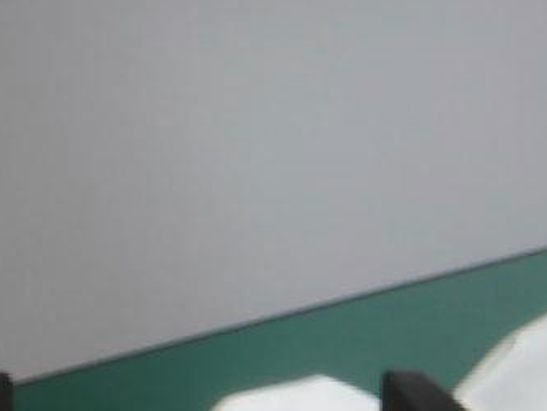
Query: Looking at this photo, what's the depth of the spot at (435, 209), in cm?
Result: approximately 41.6 centimetres
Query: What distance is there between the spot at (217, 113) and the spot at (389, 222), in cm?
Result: approximately 12.9 centimetres
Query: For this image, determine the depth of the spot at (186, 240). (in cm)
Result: approximately 41.9 centimetres
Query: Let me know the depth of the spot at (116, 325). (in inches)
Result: approximately 15.4 inches
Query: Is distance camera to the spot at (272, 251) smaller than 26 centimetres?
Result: no
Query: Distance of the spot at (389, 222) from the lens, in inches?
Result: approximately 16.3 inches
